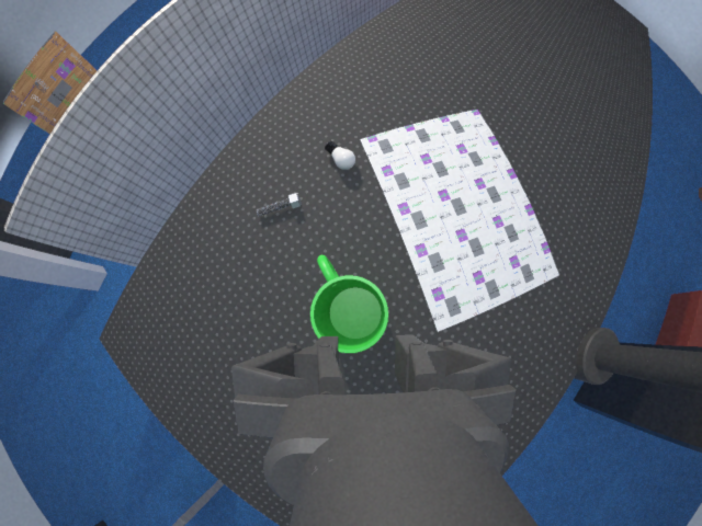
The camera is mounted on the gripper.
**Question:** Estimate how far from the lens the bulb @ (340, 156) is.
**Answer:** 15.0 in.

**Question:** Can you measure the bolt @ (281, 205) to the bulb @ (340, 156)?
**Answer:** 4.2 in.

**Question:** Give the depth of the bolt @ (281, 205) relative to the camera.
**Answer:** 15.4 in.

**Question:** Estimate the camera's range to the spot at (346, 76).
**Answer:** 17.3 in.

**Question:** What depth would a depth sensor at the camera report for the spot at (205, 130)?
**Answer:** 28.4 in.

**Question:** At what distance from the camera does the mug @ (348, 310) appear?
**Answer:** 14.6 in.

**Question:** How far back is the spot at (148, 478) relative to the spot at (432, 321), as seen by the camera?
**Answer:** 28.3 in.

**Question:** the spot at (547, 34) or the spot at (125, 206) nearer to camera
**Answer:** The spot at (547, 34).

